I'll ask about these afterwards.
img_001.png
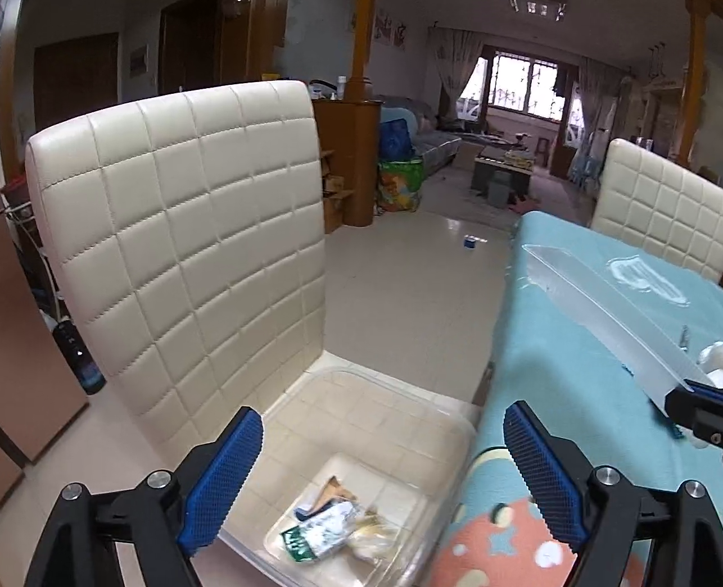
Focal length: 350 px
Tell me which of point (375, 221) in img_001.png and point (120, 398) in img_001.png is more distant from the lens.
Point (375, 221) in img_001.png.
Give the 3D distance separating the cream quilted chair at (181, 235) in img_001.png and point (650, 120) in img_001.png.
Close to 16.1 feet.
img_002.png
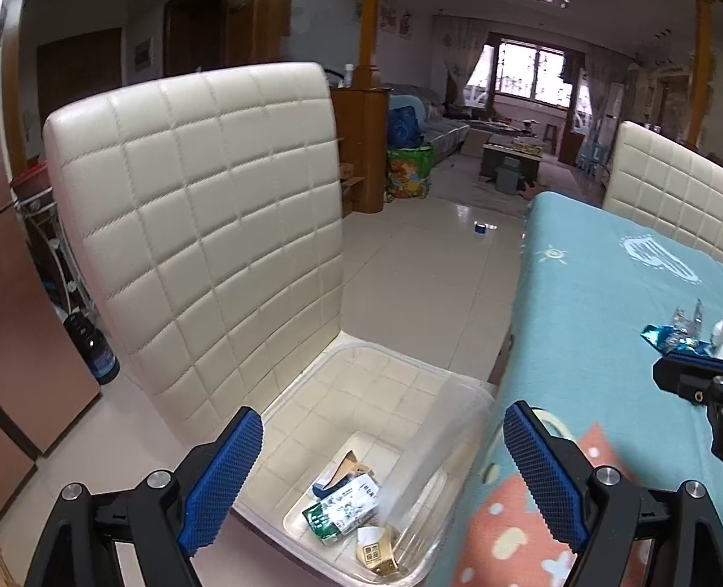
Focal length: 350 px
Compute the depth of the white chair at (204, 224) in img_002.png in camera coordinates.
1.1 feet, roughly.
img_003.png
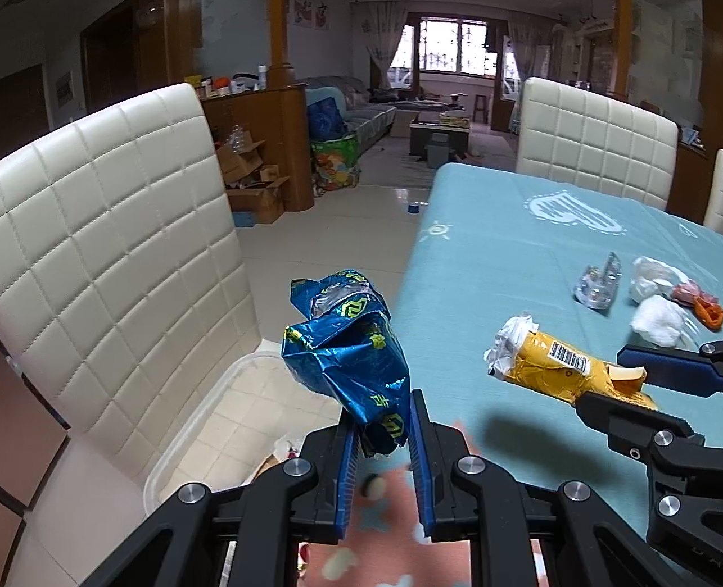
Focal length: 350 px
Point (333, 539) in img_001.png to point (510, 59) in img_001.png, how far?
Somewhere around 20.5 feet.
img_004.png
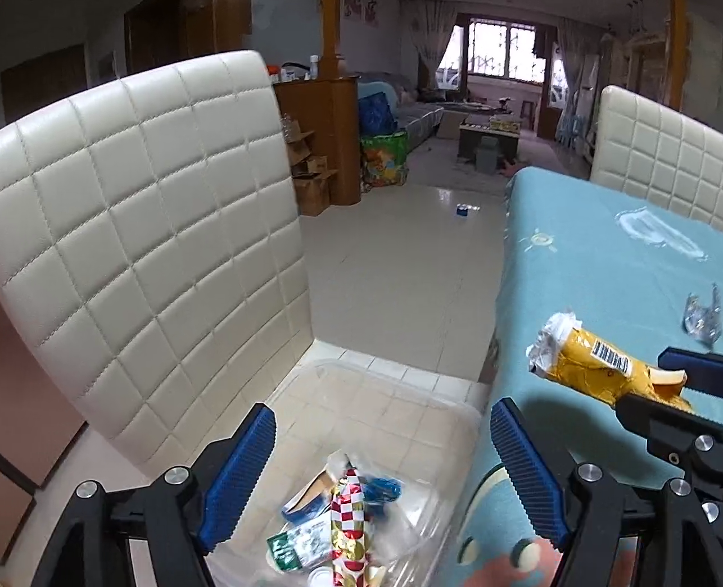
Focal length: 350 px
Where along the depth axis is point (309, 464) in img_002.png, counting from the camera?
1.5 feet, roughly.
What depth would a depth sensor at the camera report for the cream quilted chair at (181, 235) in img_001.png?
The cream quilted chair at (181, 235) in img_001.png sits about 1.1 feet away.
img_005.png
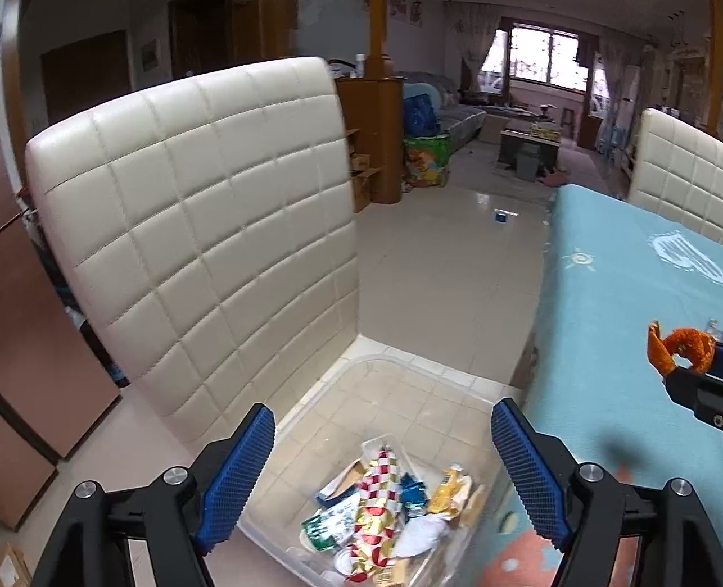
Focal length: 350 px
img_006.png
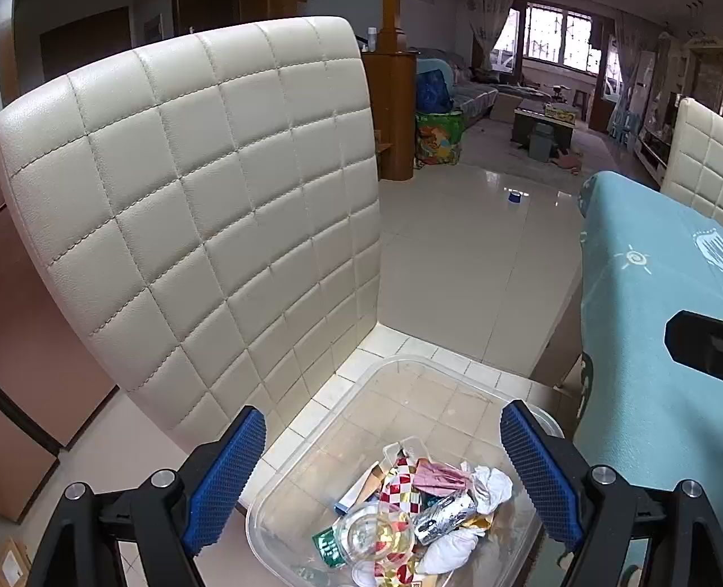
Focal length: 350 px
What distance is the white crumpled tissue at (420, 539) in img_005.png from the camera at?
The white crumpled tissue at (420, 539) in img_005.png sits about 1.1 feet away.
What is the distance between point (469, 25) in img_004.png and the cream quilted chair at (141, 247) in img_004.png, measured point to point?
About 19.9 feet, straight-line.
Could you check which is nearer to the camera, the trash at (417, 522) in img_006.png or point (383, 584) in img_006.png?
I'd say point (383, 584) in img_006.png.
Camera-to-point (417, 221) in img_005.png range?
It's roughly 6.8 feet from the lens.
